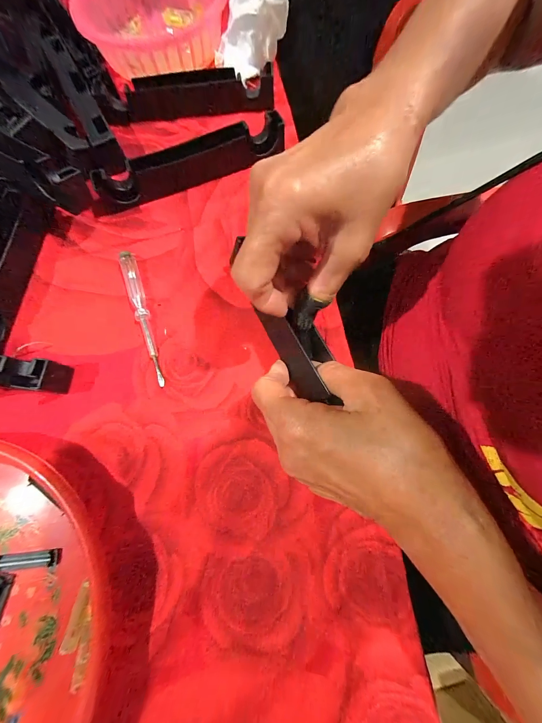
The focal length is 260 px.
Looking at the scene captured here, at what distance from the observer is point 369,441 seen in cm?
13.1

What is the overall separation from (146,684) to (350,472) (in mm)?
195

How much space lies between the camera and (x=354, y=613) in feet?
0.586

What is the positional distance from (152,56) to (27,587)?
50.4 cm

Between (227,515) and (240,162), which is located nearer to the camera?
(227,515)

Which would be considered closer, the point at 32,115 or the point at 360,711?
the point at 360,711

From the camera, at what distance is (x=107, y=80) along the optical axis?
290 millimetres

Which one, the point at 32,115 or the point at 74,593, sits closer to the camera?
the point at 74,593

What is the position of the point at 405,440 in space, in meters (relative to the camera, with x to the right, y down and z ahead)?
(0.065, 0.039, 0.126)

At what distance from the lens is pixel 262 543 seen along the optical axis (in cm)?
19.5

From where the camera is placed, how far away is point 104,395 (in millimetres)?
223

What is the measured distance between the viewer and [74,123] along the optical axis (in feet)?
0.880

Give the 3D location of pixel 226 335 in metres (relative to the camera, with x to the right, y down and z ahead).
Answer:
(-0.041, -0.024, 0.235)

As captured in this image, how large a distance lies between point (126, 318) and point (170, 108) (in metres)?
0.259

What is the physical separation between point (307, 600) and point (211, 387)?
0.172 m

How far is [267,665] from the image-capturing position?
0.173 m

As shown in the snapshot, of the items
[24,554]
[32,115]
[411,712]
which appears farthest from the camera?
[32,115]

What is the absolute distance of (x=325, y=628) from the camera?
17.8 cm

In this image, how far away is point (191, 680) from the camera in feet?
0.563

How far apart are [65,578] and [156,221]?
315 millimetres

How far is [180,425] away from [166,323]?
0.094m

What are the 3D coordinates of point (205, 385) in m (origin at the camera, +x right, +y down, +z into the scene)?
(-0.057, 0.020, 0.224)

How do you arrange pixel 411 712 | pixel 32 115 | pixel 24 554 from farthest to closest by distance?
1. pixel 32 115
2. pixel 24 554
3. pixel 411 712
